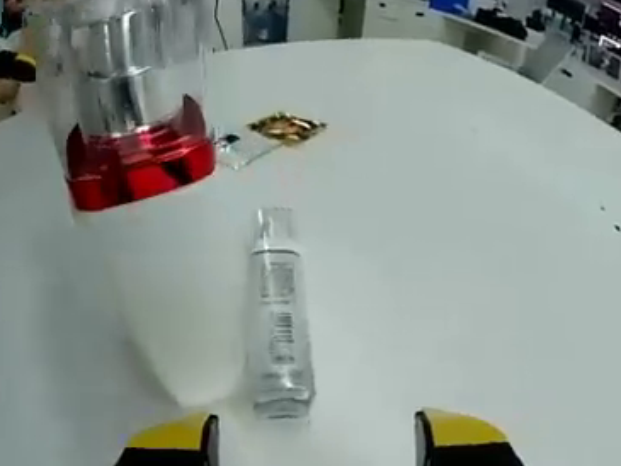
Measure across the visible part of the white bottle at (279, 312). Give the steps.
Physical size ≈ 2.6 cm
Edge pixels: (250, 312), (305, 312)
Size in the image = 305 - 250 = 55 px
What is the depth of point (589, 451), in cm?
13.8
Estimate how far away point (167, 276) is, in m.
0.211
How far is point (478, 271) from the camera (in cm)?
23.4
